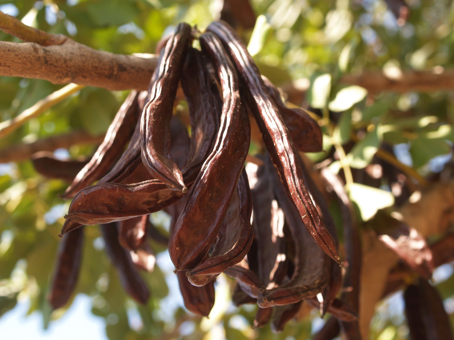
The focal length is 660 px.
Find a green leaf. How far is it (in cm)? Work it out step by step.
Location: (369, 199)
Opposite edges: (348, 192), (392, 205)
Apparent size = √((392 - 348)² + (205 - 192)²) = 46 px
Real size ≈ 3.5 cm
Distance = focal length × real size / apparent size = 660 × 3.5 / 46 = 50.2 cm
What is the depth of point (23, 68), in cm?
38.8
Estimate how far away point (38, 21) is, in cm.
60.2
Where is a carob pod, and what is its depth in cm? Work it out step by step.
Location: (275, 137)
Opposite edges: (221, 21), (339, 262)
Apparent size = √((339 - 221)² + (262 - 21)²) = 268 px
Real size ≈ 15.0 cm
Distance = focal length × real size / apparent size = 660 × 15.0 / 268 = 36.9 cm
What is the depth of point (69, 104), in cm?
70.3
